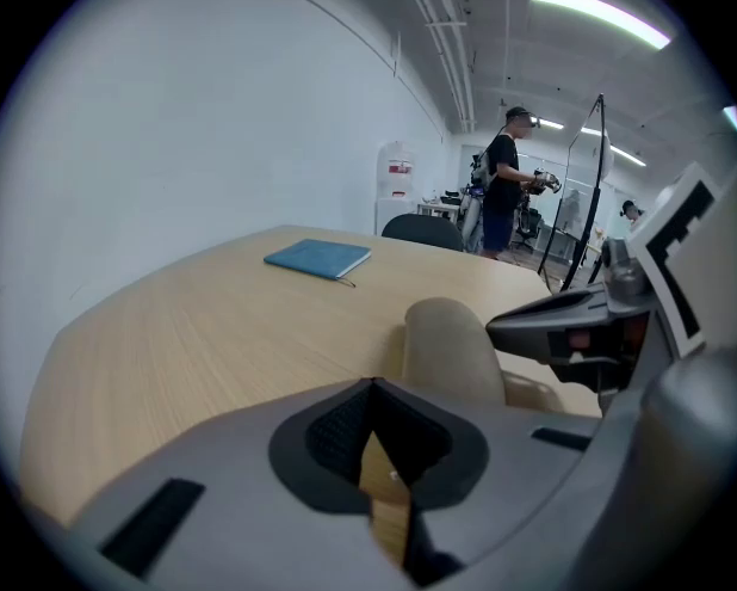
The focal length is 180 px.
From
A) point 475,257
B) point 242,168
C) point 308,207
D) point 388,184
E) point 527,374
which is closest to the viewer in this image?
point 527,374

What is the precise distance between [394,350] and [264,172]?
2.617 ft

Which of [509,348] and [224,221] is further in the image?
[224,221]

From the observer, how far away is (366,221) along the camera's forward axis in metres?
1.30

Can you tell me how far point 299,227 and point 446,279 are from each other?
60.9 centimetres

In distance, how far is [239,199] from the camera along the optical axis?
1.761 feet

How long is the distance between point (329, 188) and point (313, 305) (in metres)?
0.89

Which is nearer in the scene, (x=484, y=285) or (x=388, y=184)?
(x=484, y=285)

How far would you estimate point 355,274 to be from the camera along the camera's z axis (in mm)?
329

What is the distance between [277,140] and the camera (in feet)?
1.80

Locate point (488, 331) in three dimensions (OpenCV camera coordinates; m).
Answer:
(0.107, 0.032, 0.143)

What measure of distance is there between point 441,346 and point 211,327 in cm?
27.8

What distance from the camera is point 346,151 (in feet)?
2.87

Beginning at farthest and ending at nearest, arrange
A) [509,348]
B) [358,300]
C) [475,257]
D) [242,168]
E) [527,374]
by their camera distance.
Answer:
1. [242,168]
2. [475,257]
3. [358,300]
4. [527,374]
5. [509,348]

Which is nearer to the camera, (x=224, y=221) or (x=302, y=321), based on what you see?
(x=302, y=321)

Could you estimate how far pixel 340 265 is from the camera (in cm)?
33.4

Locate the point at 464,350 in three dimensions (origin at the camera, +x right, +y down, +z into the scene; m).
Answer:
(0.067, 0.038, 0.114)

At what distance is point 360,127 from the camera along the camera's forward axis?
0.88 m

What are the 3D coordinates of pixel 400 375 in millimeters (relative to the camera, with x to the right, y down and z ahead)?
(30, 75, 161)

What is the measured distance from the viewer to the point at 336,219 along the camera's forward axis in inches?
40.31

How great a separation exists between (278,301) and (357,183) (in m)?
1.09

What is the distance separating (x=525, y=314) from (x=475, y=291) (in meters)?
0.18

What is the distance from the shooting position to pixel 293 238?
1.786 ft
